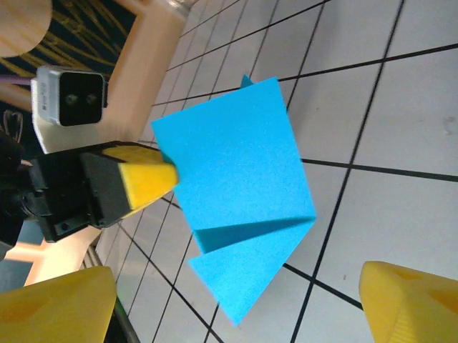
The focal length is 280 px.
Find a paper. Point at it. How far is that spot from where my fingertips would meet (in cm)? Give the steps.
Where the fingertips would meet: pixel (235, 278), depth ≈ 9.3 cm
Paper: pixel (242, 192), depth ≈ 19.1 cm
Ahead = object depth - fingertip depth = 19.1 - 9.3 = 9.8 cm
Right of the fingertips ≈ 0.7 cm
Down from the fingertips ≈ -2.2 cm
Distance = √(ahead² + right² + down²) = √(9.8² + 0.7² + (-2.2)²) = 10.1 cm
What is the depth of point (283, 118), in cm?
17.2
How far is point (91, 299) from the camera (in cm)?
8.0
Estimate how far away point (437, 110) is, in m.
0.200
